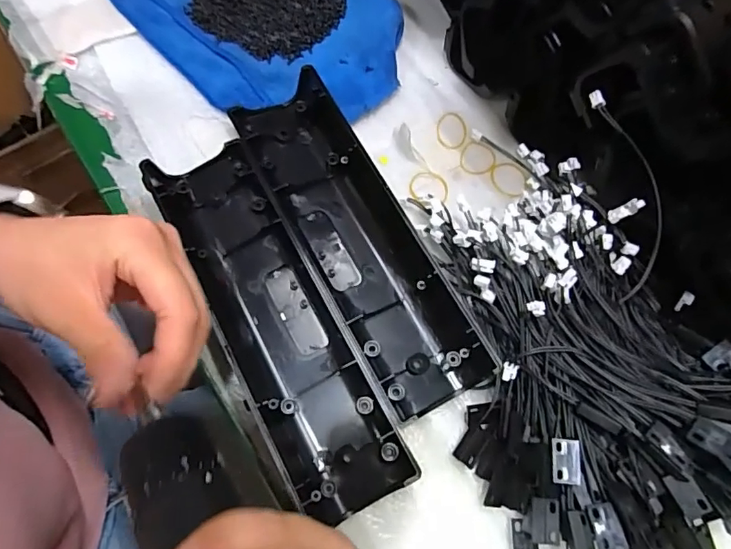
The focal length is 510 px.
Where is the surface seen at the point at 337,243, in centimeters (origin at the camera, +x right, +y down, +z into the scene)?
(-1.9, -2.1, 34.8)

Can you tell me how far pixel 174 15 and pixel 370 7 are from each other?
160mm

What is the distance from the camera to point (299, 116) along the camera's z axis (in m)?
0.373

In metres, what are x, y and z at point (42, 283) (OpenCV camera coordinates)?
(-0.143, 0.004, 0.224)

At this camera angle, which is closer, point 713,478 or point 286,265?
point 713,478

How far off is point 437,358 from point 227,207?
174 millimetres

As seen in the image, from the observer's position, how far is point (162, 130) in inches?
14.48

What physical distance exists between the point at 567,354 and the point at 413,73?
258mm

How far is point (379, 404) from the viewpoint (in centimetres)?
29.9

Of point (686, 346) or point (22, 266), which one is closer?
point (22, 266)

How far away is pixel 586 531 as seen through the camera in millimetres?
272

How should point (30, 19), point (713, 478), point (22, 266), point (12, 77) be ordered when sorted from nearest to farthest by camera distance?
1. point (22, 266)
2. point (713, 478)
3. point (30, 19)
4. point (12, 77)

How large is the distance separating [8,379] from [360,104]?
0.326 m

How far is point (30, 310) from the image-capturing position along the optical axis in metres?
0.224

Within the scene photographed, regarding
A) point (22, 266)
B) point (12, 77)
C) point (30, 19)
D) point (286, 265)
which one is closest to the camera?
point (22, 266)

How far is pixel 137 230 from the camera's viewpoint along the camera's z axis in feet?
0.749

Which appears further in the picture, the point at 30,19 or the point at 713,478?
the point at 30,19

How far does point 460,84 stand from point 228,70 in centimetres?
19.0

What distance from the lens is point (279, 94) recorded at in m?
0.388

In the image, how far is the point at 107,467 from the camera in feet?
1.295

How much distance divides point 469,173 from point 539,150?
0.186 feet

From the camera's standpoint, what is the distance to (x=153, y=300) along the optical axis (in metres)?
0.222

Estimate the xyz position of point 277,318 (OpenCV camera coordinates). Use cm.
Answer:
(-5.7, 2.9, 32.8)
